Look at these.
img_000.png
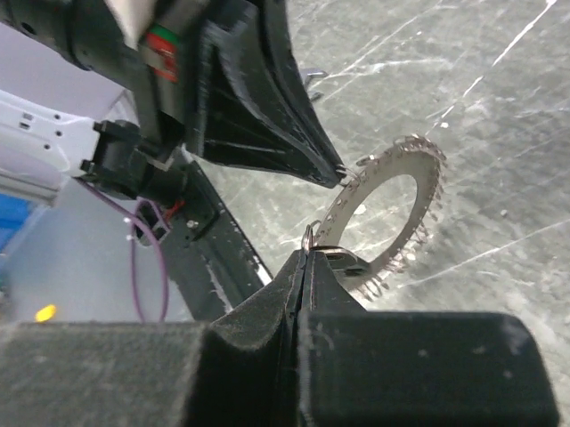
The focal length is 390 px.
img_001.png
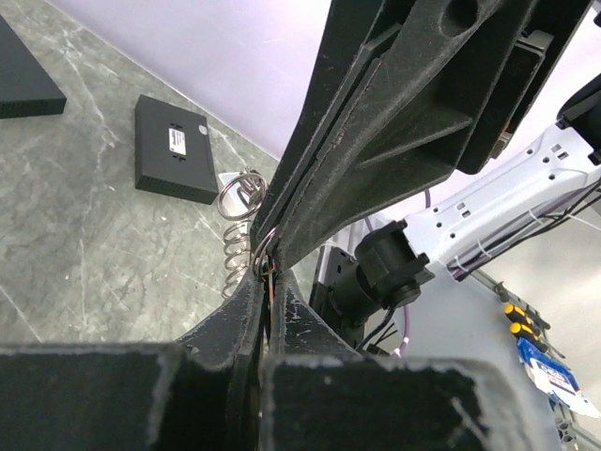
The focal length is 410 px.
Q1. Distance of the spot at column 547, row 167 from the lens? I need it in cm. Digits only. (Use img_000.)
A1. 32.2

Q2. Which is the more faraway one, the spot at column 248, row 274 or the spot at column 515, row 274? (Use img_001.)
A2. spot at column 515, row 274

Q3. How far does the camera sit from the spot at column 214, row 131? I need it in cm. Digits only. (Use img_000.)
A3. 19.9

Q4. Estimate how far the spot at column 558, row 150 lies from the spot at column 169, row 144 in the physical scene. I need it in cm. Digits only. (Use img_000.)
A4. 32.6

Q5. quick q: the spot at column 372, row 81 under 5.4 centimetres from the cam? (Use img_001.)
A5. No.

